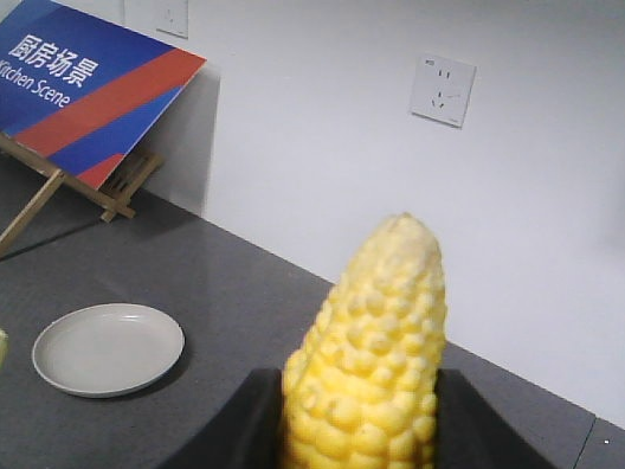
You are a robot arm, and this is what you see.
Q1. If you covered the right half of this photo with your hand, would most of the white round ceramic plate at [104, 349] still be visible?
A. yes
B. no
A1. A. yes

Q2. Suppose someone pokes the white round ceramic plate at [104, 349] so it slides right in the picture; does it go toward the centre or away from the centre of the frame?
A. toward the centre
B. away from the centre
A2. A. toward the centre

